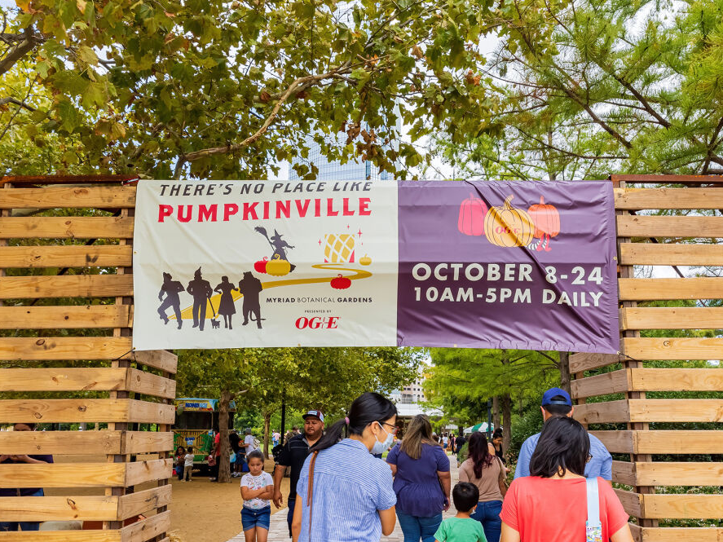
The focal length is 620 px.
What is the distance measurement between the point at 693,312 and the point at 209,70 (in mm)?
5242

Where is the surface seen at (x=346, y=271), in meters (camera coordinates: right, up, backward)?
(-0.11, -0.02, -5.13)

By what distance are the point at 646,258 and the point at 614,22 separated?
3.43 meters

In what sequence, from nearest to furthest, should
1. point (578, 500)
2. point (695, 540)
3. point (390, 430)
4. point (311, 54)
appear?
point (578, 500), point (390, 430), point (695, 540), point (311, 54)

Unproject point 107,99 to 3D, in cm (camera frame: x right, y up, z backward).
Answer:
(-173, 114, -445)

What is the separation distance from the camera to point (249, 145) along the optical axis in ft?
24.5

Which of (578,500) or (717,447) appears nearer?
(578,500)

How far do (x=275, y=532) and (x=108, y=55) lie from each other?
9.03 metres

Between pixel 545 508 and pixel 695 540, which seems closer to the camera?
pixel 545 508

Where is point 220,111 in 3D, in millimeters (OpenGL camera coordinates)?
(-1714, 1907, -7948)

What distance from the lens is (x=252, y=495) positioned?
778 cm

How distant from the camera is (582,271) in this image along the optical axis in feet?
16.7

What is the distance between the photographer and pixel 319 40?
289 inches

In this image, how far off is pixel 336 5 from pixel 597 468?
5.40m

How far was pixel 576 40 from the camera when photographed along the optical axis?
6.89m

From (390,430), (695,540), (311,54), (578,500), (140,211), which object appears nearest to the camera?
(578,500)

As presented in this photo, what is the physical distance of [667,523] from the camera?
618cm

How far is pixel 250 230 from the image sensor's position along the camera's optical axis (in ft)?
17.0

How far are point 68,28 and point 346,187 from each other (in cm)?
222

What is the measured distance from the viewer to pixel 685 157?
22.1 ft

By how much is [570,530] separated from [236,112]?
6.42 m

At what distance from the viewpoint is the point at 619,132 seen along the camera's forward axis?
8363mm
